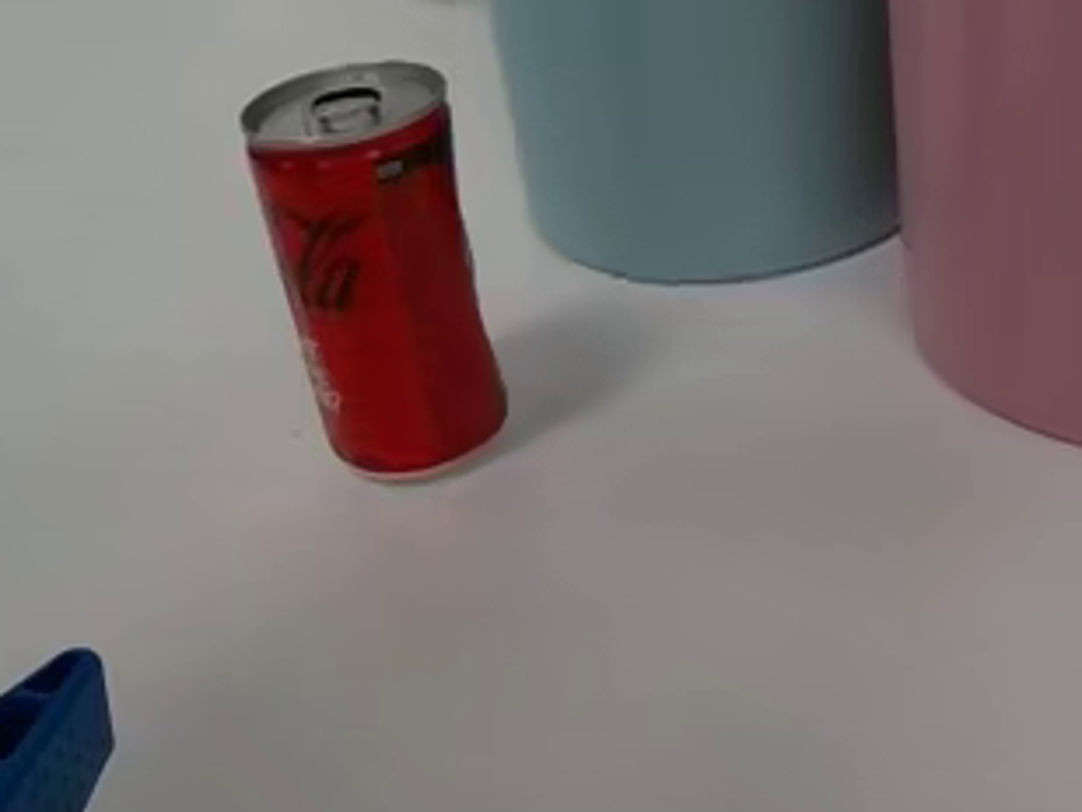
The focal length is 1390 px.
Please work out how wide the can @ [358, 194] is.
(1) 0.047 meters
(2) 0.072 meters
1
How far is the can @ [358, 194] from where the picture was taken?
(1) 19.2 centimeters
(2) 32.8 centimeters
2
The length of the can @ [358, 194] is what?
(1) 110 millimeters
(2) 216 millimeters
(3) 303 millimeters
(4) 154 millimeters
1
